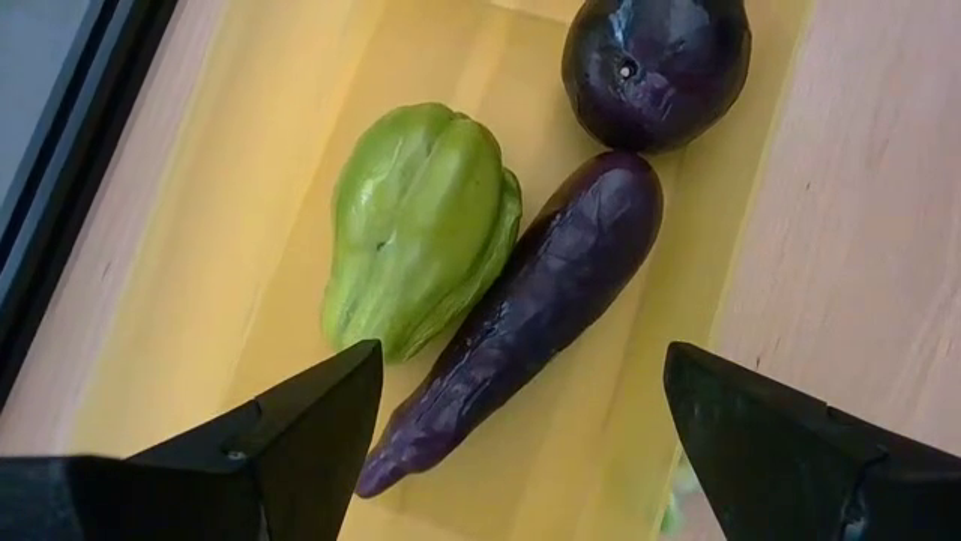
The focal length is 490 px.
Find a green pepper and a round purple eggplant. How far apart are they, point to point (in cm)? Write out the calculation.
Green pepper: pixel (418, 226), depth ≈ 16.4 cm
Round purple eggplant: pixel (656, 68), depth ≈ 16.5 cm
Gap across the image ≈ 9.8 cm
Depth gap = 16.5 − 16.4 = 0.1 cm
Total distance = √(gap across the image² + depth gap²) = √(9.8² + 0.1²) = 9.8 cm
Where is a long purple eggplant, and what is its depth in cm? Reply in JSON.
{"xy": [526, 317], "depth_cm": 18.1}
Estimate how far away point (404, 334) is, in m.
0.179
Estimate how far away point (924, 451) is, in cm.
6.1
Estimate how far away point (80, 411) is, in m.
0.227
